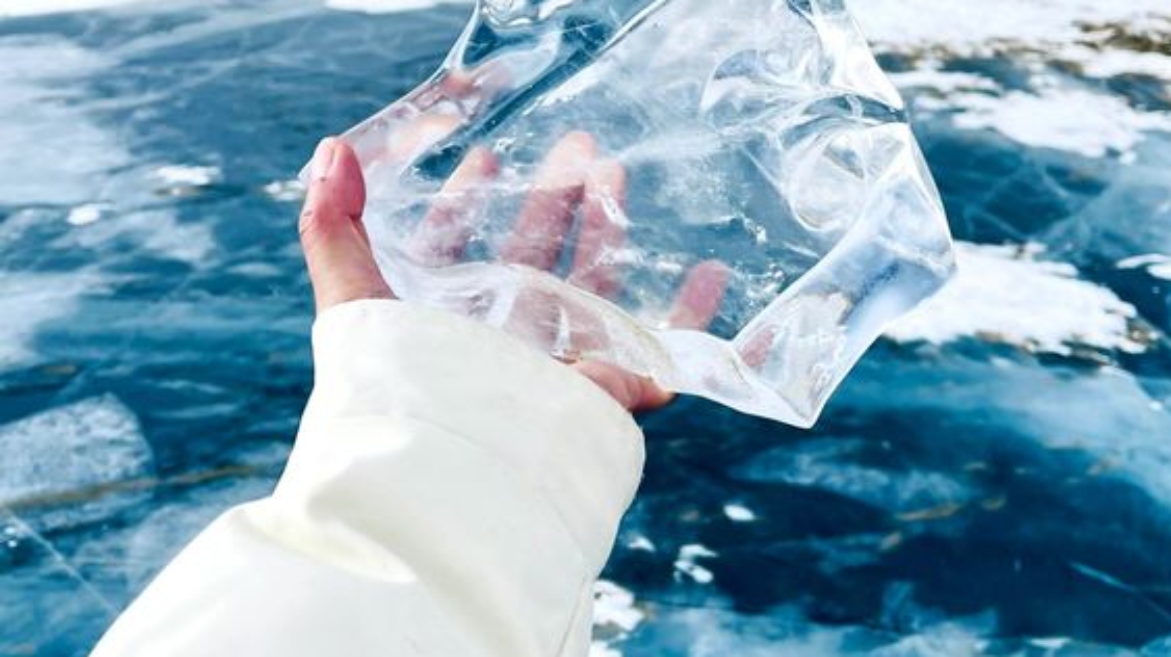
Could you estimate how far the transparent ice block is from the camera? I need it in centimeters. A rough figure will do.
60 cm
